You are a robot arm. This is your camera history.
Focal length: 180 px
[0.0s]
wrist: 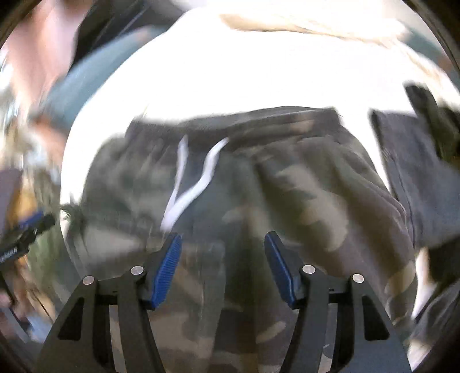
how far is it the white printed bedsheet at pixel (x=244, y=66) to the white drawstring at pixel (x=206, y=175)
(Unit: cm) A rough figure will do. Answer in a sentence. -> The distance of the white printed bedsheet at pixel (x=244, y=66) from the white drawstring at pixel (x=206, y=175) is about 29 cm.
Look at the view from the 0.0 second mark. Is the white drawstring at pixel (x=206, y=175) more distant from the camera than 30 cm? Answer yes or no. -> No.
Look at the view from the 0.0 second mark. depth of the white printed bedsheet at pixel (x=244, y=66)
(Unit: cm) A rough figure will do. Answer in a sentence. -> Measured from the camera, the white printed bedsheet at pixel (x=244, y=66) is 31 cm away.
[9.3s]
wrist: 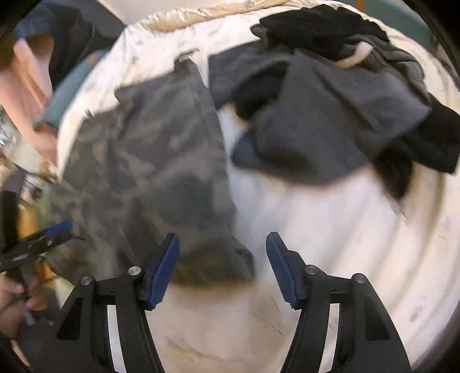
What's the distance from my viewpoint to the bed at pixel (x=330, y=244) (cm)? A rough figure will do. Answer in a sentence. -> The bed at pixel (x=330, y=244) lies at roughly 15 cm from the camera.
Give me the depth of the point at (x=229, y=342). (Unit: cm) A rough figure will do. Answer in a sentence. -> The distance between the lens and the point at (x=229, y=342) is 15 cm.
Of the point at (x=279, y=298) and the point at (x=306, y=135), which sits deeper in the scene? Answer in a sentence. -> In terms of distance to the camera, between the point at (x=279, y=298) and the point at (x=306, y=135) the larger belongs to the point at (x=306, y=135).
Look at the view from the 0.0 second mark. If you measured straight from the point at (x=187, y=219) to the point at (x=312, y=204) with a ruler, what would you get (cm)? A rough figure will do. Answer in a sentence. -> The straight-line distance between the point at (x=187, y=219) and the point at (x=312, y=204) is 12 cm.
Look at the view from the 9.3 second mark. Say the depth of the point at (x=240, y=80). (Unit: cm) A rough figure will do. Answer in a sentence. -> From where the picture was taken, the point at (x=240, y=80) is about 25 cm away.
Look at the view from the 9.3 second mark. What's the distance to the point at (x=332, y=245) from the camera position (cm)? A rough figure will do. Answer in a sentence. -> In camera coordinates, the point at (x=332, y=245) has a depth of 15 cm.
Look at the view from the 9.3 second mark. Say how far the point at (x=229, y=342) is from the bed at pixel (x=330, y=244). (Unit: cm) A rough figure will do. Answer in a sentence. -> The distance separating the point at (x=229, y=342) and the bed at pixel (x=330, y=244) is roughly 16 cm.
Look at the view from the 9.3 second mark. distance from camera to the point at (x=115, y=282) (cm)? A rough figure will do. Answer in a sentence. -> Looking through the camera, the point at (x=115, y=282) is about 6 cm away.
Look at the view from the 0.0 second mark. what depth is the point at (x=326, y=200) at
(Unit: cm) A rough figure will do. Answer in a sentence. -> The point at (x=326, y=200) lies at roughly 14 cm from the camera.
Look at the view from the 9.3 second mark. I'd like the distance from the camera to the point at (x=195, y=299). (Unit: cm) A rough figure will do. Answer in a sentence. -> The camera sees the point at (x=195, y=299) at a depth of 18 cm.
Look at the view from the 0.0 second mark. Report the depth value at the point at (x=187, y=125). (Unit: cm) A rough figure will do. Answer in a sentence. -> Seen from the camera, the point at (x=187, y=125) lies at a depth of 21 cm.
